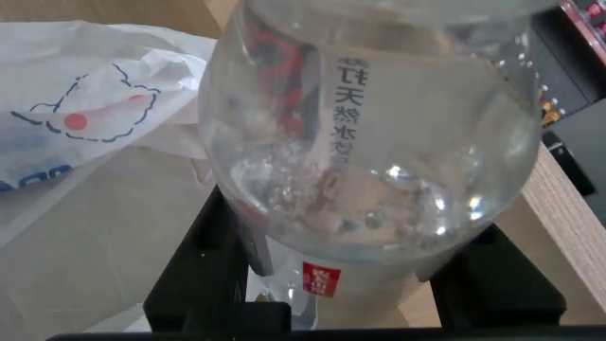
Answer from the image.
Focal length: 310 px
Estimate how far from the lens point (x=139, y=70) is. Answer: 9.6 inches
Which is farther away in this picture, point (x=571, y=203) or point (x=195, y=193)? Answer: point (x=195, y=193)
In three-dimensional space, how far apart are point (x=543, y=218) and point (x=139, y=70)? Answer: 12.2 inches
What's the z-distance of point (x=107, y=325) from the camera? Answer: 8.2 inches
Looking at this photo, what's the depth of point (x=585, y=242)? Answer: 7.5 inches
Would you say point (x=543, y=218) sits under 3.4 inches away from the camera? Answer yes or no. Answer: no
